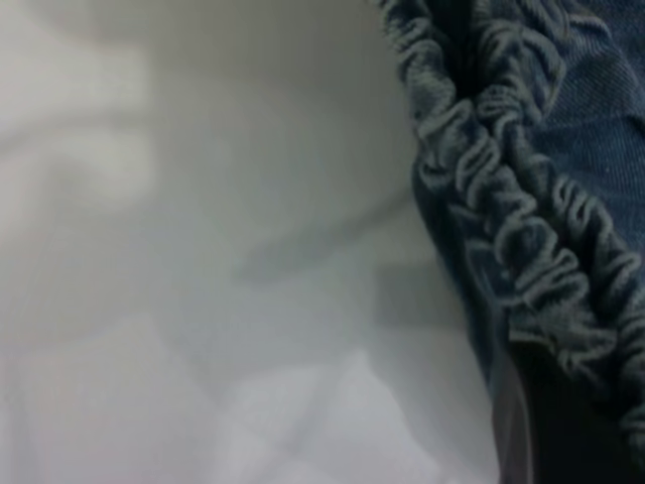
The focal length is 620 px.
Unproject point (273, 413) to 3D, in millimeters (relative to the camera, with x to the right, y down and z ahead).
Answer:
(-16, 47, 176)

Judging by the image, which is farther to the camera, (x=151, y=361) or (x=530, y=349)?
(x=151, y=361)

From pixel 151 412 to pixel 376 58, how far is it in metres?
0.113

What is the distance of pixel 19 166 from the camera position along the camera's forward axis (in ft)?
0.487

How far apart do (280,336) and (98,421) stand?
0.174 ft

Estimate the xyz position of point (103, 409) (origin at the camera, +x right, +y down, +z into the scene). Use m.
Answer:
(-0.060, 0.043, 0.166)

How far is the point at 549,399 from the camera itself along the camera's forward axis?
102mm

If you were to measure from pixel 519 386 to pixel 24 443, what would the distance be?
12.8cm

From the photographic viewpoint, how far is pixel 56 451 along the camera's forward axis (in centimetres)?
16.5

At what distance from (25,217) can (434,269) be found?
10.8 cm

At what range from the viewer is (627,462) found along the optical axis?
0.086 m

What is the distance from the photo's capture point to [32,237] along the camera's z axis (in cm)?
15.3

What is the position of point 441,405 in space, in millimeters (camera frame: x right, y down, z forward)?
(33, 47, 185)

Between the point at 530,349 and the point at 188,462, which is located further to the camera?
the point at 188,462

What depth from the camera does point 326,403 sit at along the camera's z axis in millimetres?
178

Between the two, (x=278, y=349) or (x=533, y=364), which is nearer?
(x=533, y=364)

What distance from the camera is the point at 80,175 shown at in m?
0.153

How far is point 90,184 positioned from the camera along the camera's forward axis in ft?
0.505

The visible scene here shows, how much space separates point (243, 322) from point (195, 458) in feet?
0.135

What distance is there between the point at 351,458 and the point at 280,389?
3.1 centimetres

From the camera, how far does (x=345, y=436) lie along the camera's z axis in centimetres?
18.1
